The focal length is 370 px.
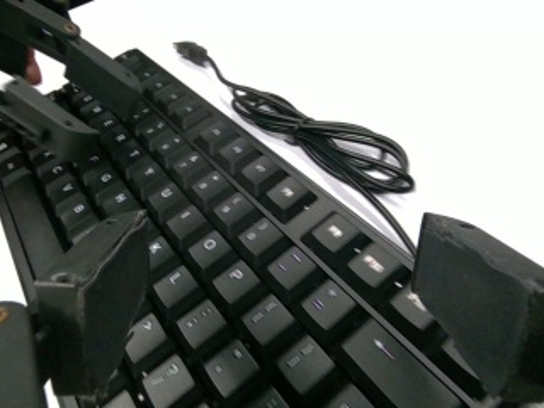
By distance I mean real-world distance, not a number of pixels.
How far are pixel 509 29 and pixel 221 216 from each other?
0.785 ft

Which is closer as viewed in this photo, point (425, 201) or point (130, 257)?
point (130, 257)

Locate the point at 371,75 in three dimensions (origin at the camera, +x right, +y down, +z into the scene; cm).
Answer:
(6.4, -8.3, 24.4)

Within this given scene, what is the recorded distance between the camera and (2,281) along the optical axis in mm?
173

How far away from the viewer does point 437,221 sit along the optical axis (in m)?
0.088

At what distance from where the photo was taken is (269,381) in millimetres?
117

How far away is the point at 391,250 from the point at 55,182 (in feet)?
0.552

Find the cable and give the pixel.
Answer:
(327, 138)

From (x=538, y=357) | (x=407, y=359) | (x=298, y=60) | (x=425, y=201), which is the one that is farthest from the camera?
(x=298, y=60)

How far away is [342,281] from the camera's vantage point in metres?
0.136

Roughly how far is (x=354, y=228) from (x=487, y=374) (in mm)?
76

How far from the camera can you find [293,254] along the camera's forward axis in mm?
141

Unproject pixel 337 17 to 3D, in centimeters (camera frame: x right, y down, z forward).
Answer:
(5.1, -14.8, 29.7)

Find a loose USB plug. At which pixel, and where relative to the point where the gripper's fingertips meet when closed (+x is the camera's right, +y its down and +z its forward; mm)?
(192,48), offset (-60, -124, 162)

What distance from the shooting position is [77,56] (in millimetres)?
177

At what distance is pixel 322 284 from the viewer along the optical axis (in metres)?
0.133

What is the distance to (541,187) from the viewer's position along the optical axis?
17.5 centimetres

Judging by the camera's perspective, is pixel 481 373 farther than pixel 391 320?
No

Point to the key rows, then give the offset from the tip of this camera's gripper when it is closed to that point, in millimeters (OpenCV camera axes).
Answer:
(225,223), offset (-20, 2, 42)

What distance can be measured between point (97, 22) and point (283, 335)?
1.223 feet
